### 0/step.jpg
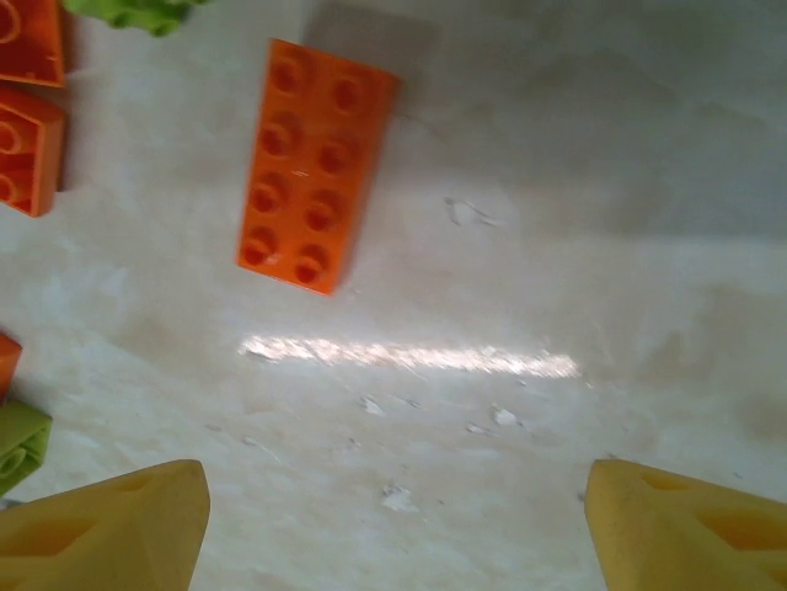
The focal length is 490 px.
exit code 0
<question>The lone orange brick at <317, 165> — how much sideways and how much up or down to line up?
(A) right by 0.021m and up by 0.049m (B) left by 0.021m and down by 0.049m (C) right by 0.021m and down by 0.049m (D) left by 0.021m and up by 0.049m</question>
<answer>(D)</answer>
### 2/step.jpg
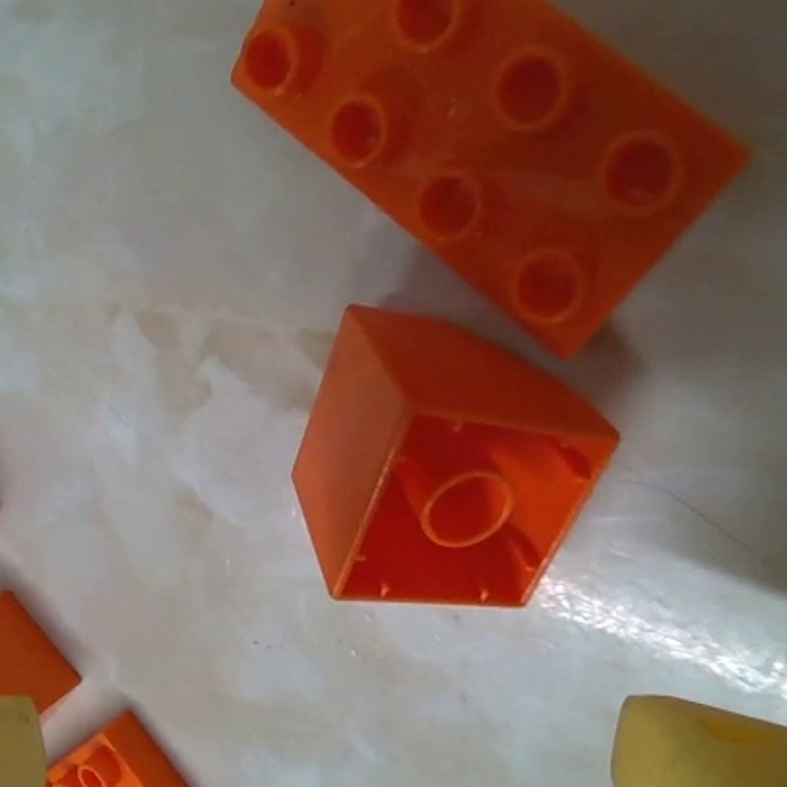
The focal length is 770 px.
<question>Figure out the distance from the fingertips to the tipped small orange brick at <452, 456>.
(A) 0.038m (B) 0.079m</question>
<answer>(A)</answer>
